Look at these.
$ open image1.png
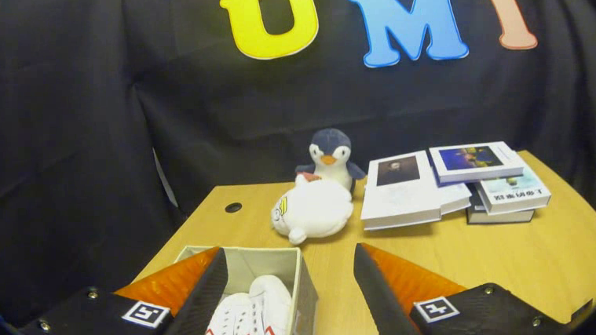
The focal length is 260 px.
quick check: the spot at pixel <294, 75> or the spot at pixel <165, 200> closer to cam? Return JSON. {"value": "spot at pixel <294, 75>"}
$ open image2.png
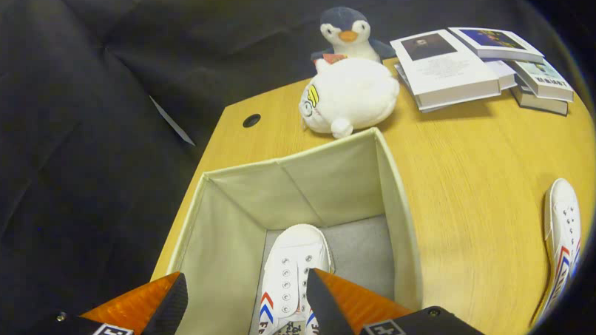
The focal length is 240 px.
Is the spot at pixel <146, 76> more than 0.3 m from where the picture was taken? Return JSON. {"value": true}
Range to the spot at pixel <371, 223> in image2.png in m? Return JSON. {"value_m": 0.308}
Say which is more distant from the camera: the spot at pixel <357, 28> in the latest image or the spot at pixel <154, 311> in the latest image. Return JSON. {"value": "spot at pixel <357, 28> in the latest image"}
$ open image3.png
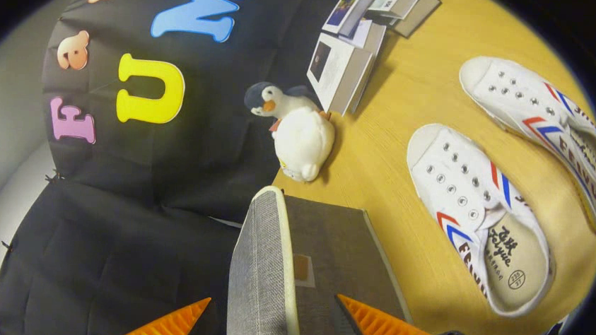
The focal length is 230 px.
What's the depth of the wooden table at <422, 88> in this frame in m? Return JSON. {"value_m": 0.311}
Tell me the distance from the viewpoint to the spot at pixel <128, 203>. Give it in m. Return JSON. {"value_m": 0.918}
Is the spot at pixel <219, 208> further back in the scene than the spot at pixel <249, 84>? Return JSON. {"value": true}
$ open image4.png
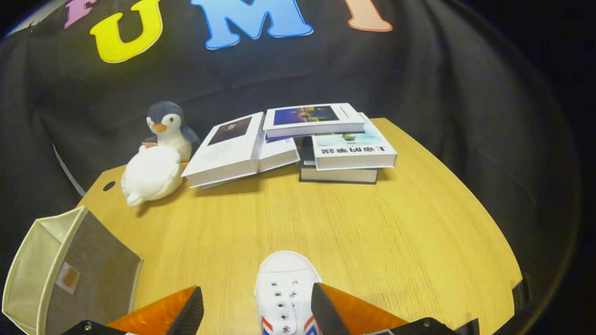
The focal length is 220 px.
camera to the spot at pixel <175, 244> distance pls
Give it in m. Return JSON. {"value_m": 0.339}
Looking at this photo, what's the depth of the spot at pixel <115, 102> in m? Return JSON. {"value_m": 0.595}
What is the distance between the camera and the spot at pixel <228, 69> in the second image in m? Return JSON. {"value_m": 0.724}
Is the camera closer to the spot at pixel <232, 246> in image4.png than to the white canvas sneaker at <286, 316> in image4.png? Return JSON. {"value": false}
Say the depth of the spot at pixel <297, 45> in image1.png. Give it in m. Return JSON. {"value_m": 0.712}
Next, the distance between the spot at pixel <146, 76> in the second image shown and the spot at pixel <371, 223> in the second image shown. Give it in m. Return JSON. {"value_m": 0.920}
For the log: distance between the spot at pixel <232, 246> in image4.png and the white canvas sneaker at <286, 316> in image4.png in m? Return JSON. {"value_m": 0.184}
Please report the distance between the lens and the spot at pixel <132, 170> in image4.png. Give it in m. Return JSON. {"value_m": 0.415}
